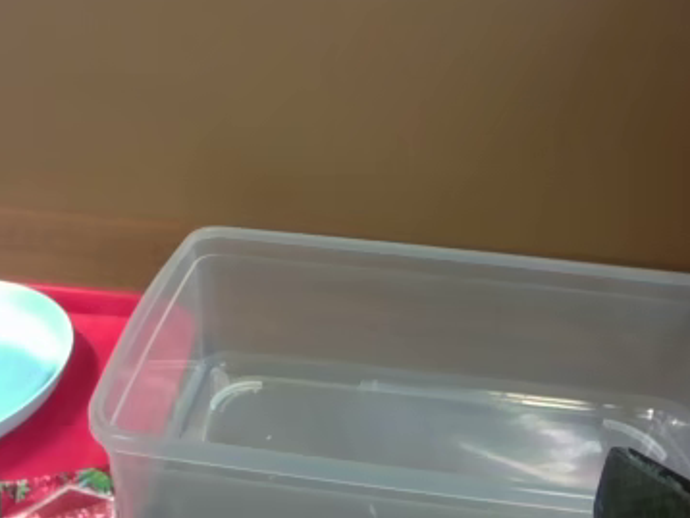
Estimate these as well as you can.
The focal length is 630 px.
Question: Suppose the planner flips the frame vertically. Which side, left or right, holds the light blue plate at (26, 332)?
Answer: left

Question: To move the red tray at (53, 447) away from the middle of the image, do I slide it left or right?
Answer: left

